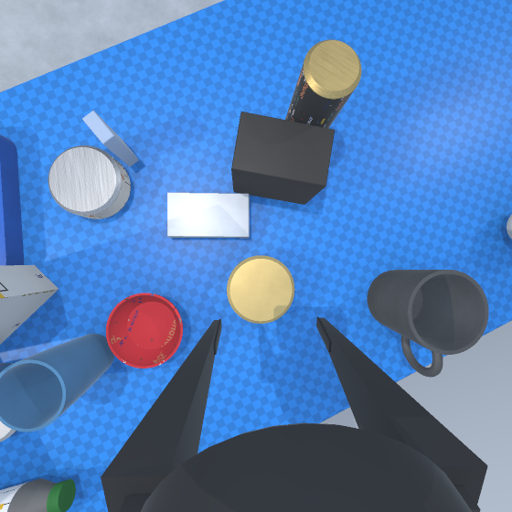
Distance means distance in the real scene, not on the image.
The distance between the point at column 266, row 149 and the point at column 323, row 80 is 0.076 meters.
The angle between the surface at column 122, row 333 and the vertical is 32 deg.
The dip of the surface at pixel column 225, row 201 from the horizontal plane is 0 deg.
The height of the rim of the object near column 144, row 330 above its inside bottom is 0.025 meters.
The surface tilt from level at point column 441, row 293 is 88 deg.
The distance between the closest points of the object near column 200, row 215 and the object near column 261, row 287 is 0.026 meters.
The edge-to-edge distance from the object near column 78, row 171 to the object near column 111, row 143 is 0.006 meters.
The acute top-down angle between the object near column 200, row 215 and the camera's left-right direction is 0 deg.
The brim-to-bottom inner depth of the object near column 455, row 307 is 0.089 meters.
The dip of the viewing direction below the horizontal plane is 86 deg.
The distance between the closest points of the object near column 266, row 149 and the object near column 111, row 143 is 0.131 meters.
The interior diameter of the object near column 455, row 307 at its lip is 0.081 meters.
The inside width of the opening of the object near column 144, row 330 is 0.086 meters.
